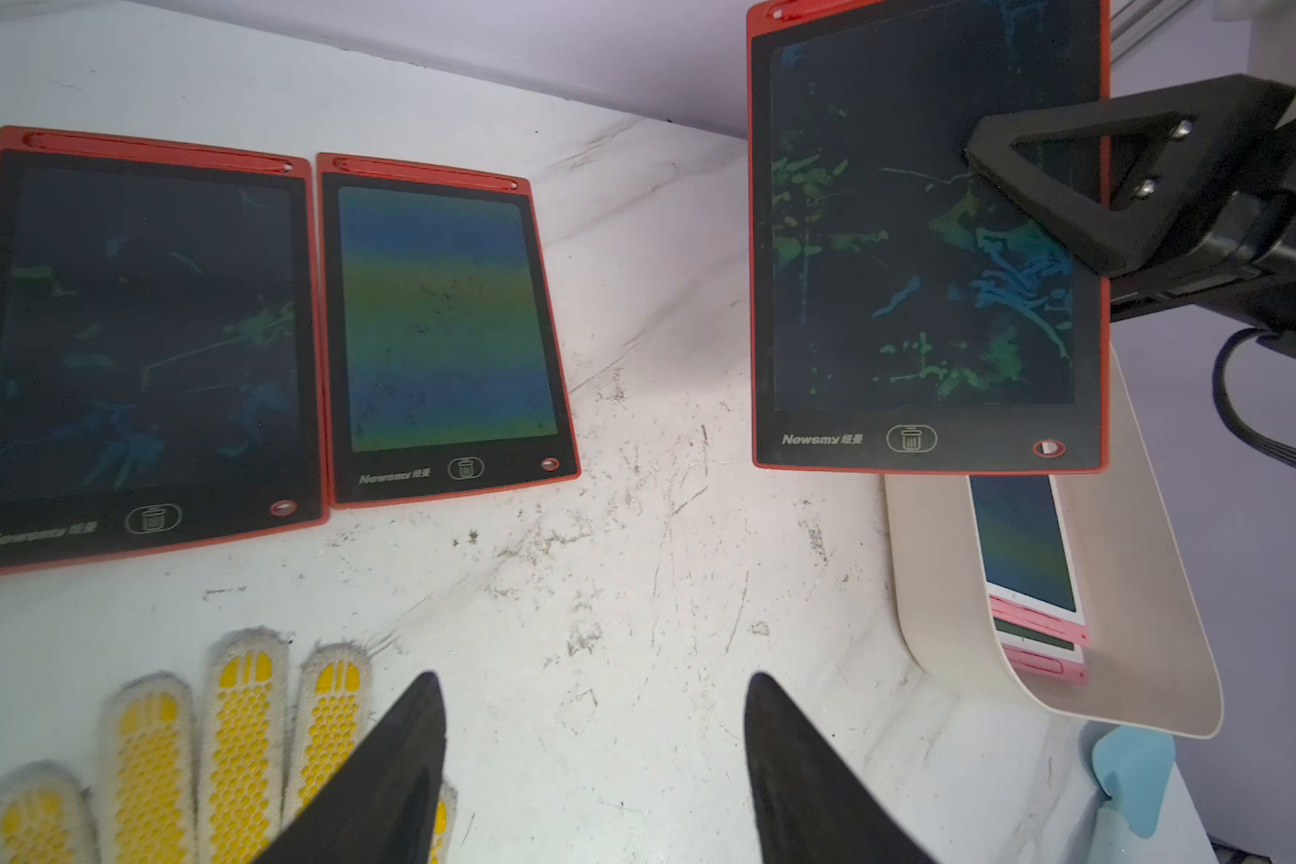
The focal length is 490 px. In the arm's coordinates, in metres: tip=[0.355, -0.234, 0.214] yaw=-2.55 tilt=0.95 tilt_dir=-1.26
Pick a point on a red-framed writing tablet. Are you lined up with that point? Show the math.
Red-framed writing tablet: pixel (925, 240)
Spot straight below the gripper: (475, 675)
Error right in the image ≈ 0.165 m
Error up in the image ≈ 0.176 m
Image right, in the arm's axes = (cos(yaw), sin(yaw)) = (cos(-2.55), sin(-2.55)) = (-0.830, -0.558)
Image up, in the arm's axes = (-sin(yaw), cos(yaw)) = (0.558, -0.830)
Move = error right * image right + error up * image up = 0.165 * (-0.830, -0.558) + 0.176 * (0.558, -0.830) = (-0.039, -0.238) m
Target = tip + move = (0.355, -0.234) + (-0.039, -0.238) = (0.316, -0.472) m
Distance to move = sqrt((-0.039)^2 + (-0.238)^2) = 0.241 m
Lined up (within 0.02 m)? 0.241 >= 0.02, so no
